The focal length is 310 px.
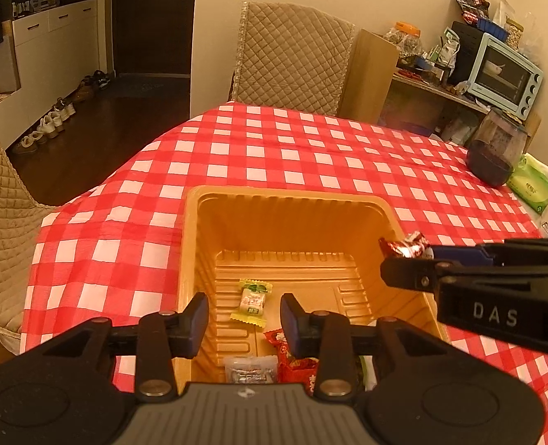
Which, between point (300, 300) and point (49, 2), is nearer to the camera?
point (300, 300)

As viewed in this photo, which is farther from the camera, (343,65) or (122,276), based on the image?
(343,65)

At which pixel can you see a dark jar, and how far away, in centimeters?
[495,150], 53.5 centimeters

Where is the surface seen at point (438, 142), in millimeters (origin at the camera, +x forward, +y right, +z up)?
(676, 417, 198)

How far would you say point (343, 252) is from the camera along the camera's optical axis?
35.0cm

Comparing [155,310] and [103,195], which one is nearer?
[155,310]

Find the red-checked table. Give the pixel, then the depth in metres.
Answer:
[295,150], 0.497 metres

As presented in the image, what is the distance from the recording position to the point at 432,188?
505mm

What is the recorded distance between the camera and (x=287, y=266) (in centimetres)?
32.4

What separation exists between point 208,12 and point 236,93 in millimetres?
432

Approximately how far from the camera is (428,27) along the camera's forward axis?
1114mm

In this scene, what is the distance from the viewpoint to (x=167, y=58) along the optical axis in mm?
2582

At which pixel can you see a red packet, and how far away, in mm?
(295, 366), 218 mm

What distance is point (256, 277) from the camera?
0.307 metres

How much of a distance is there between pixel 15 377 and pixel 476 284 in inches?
6.04

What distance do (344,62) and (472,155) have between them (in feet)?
2.278

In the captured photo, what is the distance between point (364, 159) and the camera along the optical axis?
517mm

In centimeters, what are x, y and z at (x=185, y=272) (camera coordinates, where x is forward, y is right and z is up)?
(22.0, -6.5, -3.7)

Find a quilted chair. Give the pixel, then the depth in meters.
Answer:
(291, 55), 1.044 meters

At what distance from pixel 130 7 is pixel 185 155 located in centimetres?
289.9

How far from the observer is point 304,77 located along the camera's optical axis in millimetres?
1102

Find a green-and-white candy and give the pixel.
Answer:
(252,302)
